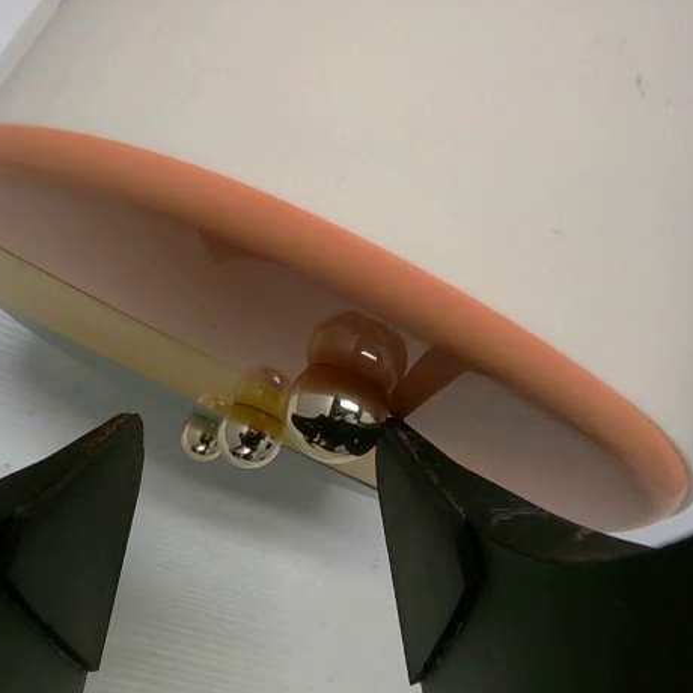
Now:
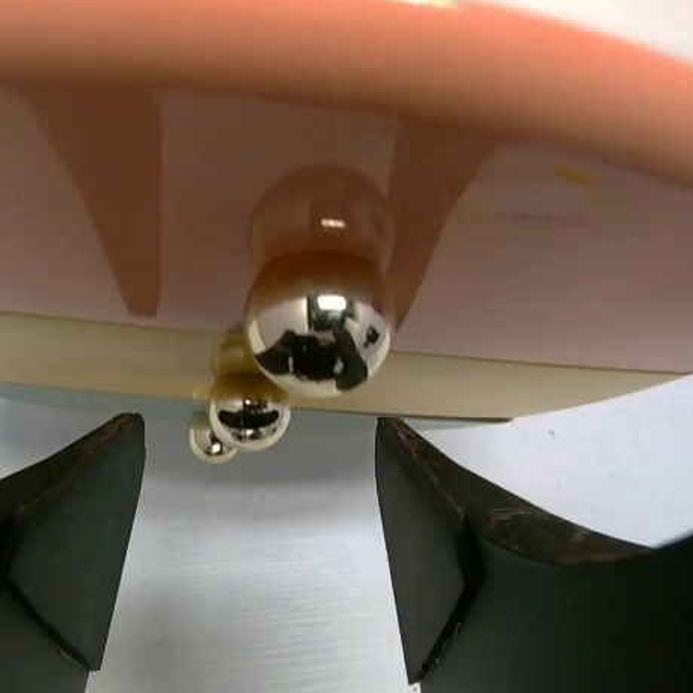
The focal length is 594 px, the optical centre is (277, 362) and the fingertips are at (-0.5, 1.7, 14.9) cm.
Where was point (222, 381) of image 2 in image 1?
[237, 407]
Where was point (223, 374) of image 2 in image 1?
[240, 402]
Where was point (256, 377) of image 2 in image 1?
[265, 414]
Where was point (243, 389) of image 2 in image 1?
[252, 420]
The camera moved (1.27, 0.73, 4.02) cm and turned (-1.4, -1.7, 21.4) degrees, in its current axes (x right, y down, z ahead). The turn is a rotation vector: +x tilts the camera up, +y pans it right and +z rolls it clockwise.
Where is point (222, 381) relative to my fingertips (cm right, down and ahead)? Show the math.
Same point in image 1: (237, 407)
Lens distortion: small
With the camera's turn undone = (237, 407) rotated by (1.4, 1.7, -21.4) degrees = (271, 401)
Shift in x = 271 - 222 = 49 px
Pixels from centre = 271 - 277 = -6 px
Depth = (focal length * move right - pixels from centre * move ahead) / shift = (594 * 1.27 - (-6) * 4.02) / 49 = (754.38 - (-24.12)) / 49 = 778.5 / 49 = 15.9 cm
Right of the camera = (x - centre x) * depth / focal length = (222 - 277) * 15.9 / 594 = -1.5 cm
Down from the camera = (y - centre y) * depth / focal length = (381 - 362) * 15.9 / 594 = 0.5 cm
From the fingertips = (right, down, depth) - fingertips = (-1.5, 0.5, 15.9) - (-0.5, 1.7, 14.9) = (-1.0, -1.2, 1.0) cm
If I closed now, would that point be between the fingertips? maybe
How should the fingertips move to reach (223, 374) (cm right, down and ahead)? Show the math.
Same point in image 1: (240, 402)
Lens distortion: small
With the camera's turn undone = (240, 402) rotated by (1.4, 1.7, -21.4) degrees = (272, 395)
Shift in x = 272 - 223 = 49 px
Pixels from centre = 272 - 277 = -5 px
Depth = (focal length * move right - pixels from centre * move ahead) / shift = (594 * 1.27 - (-5) * 4.02) / 49 = (754.38 - (-20.1)) / 49 = 774.48 / 49 = 15.8 cm
Right of the camera = (x - centre x) * depth / focal length = (223 - 277) * 15.8 / 594 = -1.4 cm
Down from the camera = (y - centre y) * depth / focal length = (374 - 362) * 15.8 / 594 = 0.3 cm
From the fingertips = (right, down, depth) - fingertips = (-1.4, 0.3, 15.8) - (-0.5, 1.7, 14.9) = (-0.9, -1.4, 0.9) cm
If I closed now, would that point be between the fingertips? no
